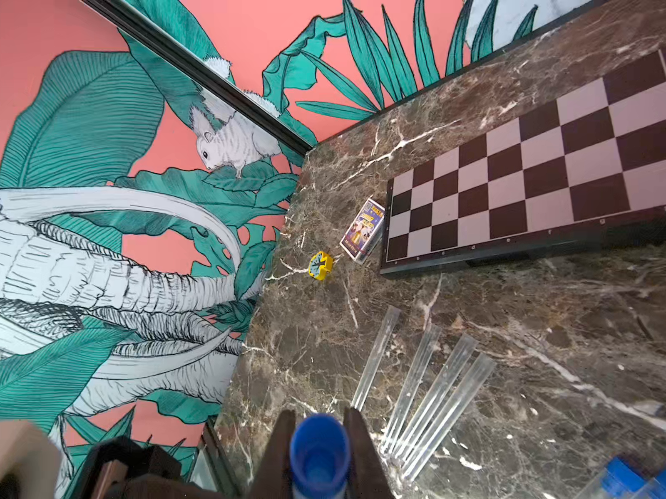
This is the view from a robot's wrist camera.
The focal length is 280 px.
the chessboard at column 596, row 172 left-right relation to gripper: right
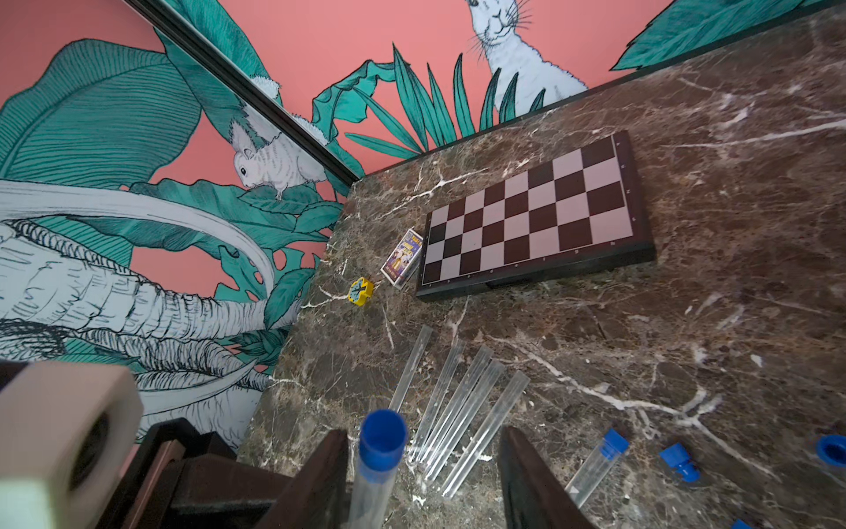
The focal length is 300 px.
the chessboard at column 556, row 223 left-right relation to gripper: right
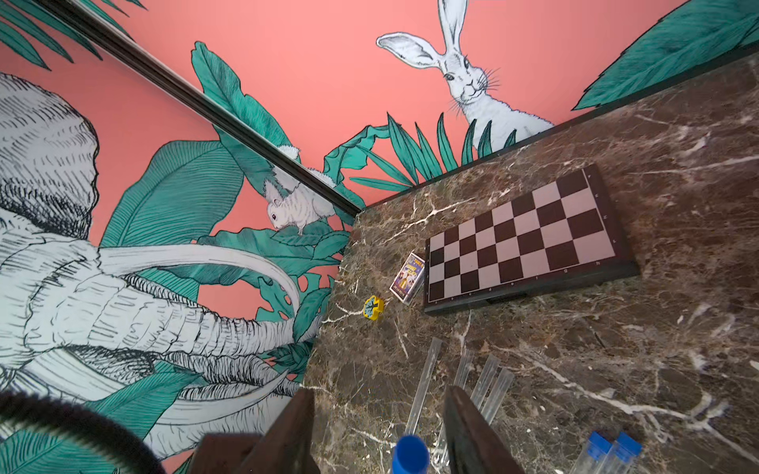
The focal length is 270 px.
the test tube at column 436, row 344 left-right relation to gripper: right
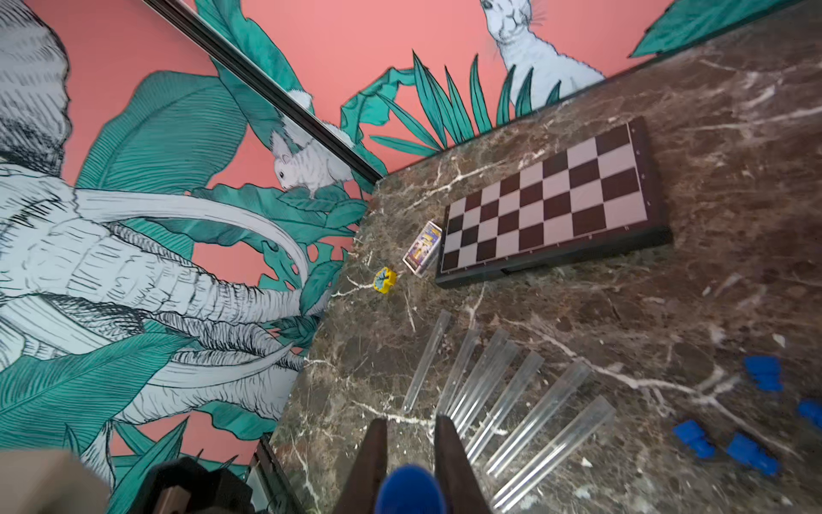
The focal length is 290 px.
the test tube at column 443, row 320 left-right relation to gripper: right
